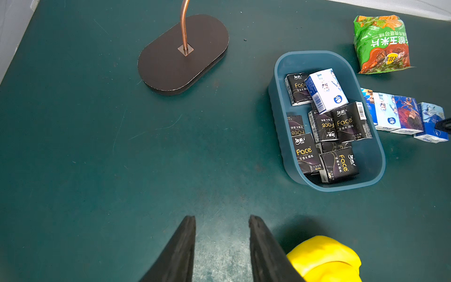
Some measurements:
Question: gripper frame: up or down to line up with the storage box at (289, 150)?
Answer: Down.

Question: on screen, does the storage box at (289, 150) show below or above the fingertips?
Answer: Above.

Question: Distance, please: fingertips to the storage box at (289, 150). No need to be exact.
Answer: About 20 centimeters.

